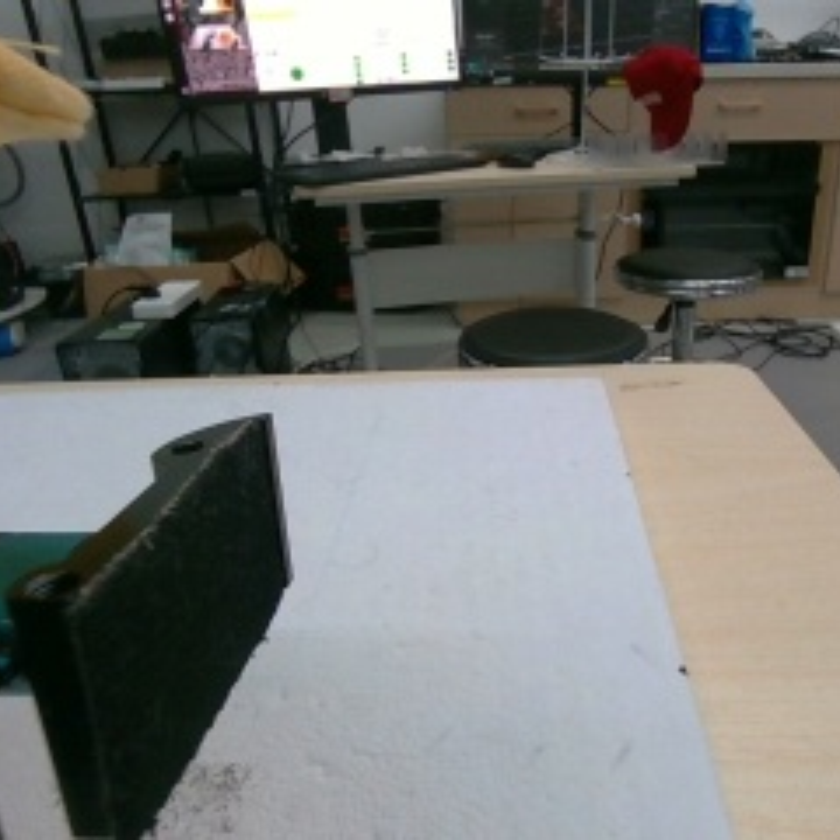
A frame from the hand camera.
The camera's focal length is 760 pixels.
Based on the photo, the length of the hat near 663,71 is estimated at 0.2 meters.
